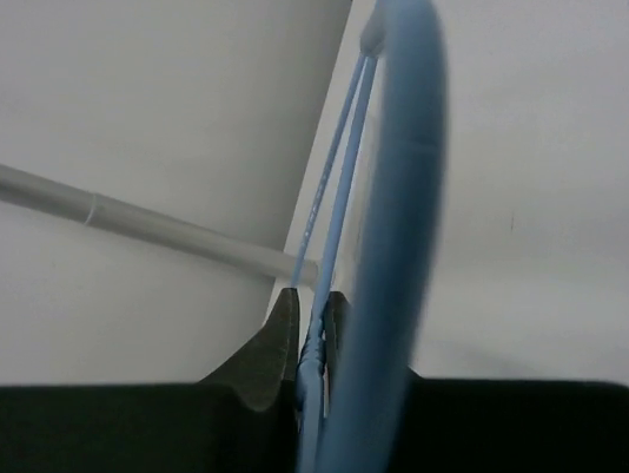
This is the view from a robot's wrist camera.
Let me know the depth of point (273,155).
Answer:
~69.5 centimeters
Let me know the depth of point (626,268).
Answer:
~29.2 centimeters
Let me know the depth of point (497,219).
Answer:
~36.8 centimeters
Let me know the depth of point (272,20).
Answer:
~67.7 centimeters
